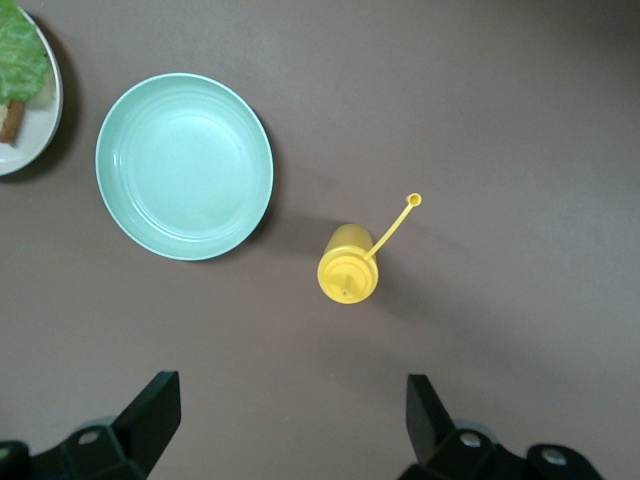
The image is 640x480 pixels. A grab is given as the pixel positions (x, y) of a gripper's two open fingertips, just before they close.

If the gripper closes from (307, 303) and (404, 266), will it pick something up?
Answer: Yes

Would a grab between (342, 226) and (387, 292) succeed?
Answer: Yes

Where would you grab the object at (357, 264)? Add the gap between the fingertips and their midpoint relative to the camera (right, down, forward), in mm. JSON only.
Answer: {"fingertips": [[330, 236], [376, 293]], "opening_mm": 61, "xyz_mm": [26, 19, 320]}

